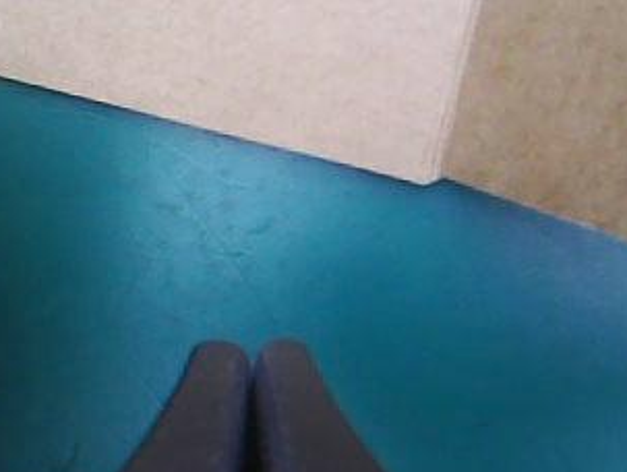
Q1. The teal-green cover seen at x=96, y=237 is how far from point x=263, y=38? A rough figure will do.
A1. Roughly 0.05m.

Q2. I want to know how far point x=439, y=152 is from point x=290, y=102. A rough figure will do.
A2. Roughly 0.03m.

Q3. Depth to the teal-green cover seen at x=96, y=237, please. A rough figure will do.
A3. Roughly 0.18m.

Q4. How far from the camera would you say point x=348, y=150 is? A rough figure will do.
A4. Roughly 0.17m.

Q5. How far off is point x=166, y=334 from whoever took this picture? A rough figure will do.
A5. Roughly 0.18m.

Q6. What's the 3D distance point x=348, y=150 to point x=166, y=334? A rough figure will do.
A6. Roughly 0.05m.

